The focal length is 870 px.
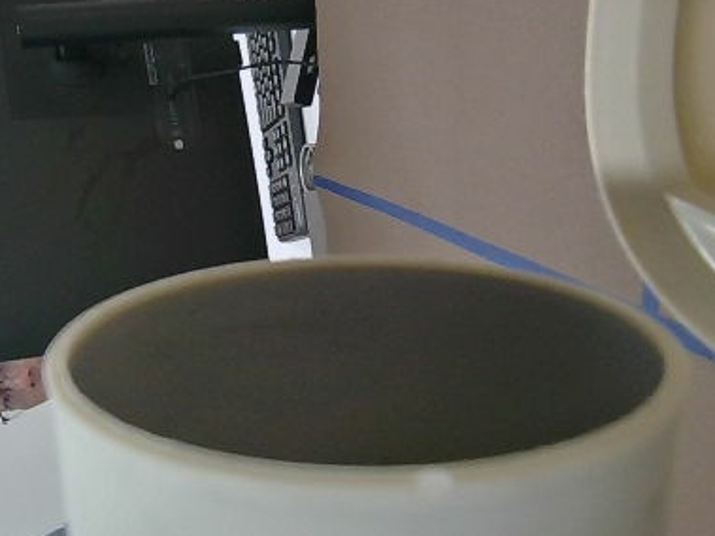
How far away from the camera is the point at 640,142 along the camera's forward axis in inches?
7.23

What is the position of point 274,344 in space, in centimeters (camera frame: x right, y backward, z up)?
(-1.4, -15.1, -1.3)

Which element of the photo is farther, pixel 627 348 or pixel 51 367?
pixel 627 348

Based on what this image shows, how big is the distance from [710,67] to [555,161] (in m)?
0.26

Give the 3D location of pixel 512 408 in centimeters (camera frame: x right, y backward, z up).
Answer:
(2.6, -15.2, -2.4)

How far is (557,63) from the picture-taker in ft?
1.40

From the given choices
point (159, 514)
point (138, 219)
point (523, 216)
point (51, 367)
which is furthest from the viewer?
point (138, 219)

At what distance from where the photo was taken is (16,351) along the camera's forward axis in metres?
0.72

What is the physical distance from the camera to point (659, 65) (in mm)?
182

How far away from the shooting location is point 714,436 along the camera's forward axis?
365mm

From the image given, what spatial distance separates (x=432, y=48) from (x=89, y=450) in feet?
1.54

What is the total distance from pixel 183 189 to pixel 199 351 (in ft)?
2.23

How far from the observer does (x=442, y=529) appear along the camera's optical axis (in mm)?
88

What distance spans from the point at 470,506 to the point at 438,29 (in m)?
0.47

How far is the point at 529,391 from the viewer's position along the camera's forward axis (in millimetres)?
151

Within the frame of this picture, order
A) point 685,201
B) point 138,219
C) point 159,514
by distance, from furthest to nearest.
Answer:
1. point 138,219
2. point 685,201
3. point 159,514

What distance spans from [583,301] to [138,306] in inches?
3.13

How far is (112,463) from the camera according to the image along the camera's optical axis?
95mm

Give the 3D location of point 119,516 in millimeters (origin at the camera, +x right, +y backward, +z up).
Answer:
(-26, -96, -28)

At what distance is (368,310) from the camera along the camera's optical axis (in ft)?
0.50

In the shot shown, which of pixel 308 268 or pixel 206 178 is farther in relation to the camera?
pixel 206 178

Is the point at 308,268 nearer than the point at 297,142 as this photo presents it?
Yes

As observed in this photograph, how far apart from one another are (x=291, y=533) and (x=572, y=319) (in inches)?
3.22
